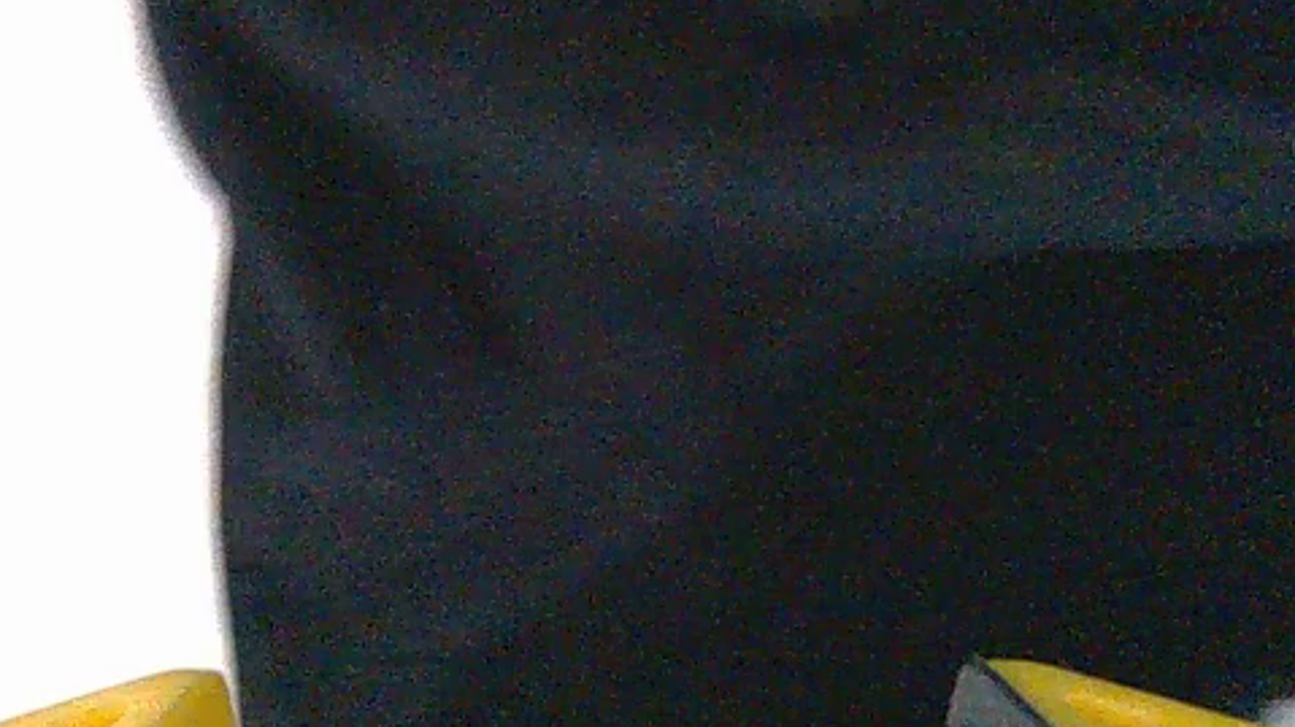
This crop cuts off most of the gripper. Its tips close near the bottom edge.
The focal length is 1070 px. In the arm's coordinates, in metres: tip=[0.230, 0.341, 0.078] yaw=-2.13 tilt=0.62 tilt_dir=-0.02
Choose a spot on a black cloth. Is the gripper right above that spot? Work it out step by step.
Black cloth: at (820, 144)
Spot straight below the gripper: (743, 591)
Offset right in the picture ≈ 0.013 m
Offset up in the picture ≈ 0.061 m
Picture right, in the arm's axes = (cos(yaw), sin(yaw)) = (cos(-2.13), sin(-2.13)) = (-0.531, -0.848)
Picture up, in the arm's axes = (-sin(yaw), cos(yaw)) = (0.848, -0.531)
Move = offset right × picture right + offset up × picture up = 0.013 × (-0.531, -0.848) + 0.061 × (0.848, -0.531) = (0.045, -0.043) m
Target = tip + move = (0.230, 0.341) + (0.045, -0.043) = (0.275, 0.298) m
Distance to move = √(0.045² + (-0.043)²) = 0.062 m
Lined up (within 0.02 m)? 0.062 ≥ 0.02, so no
